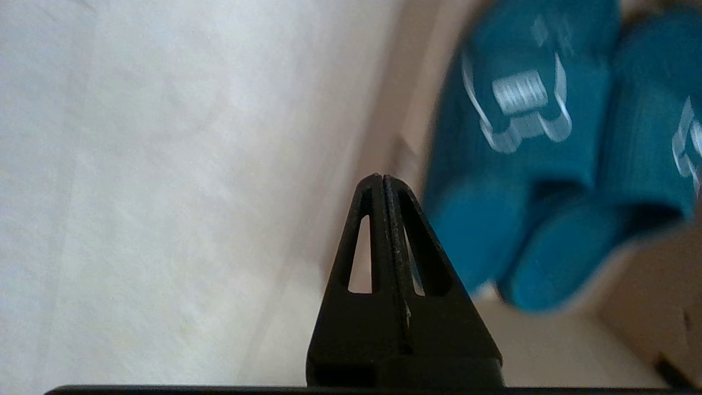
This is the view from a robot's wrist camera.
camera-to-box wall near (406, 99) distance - 30.3 cm
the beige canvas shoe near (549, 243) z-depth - not visible
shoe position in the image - (521, 109)
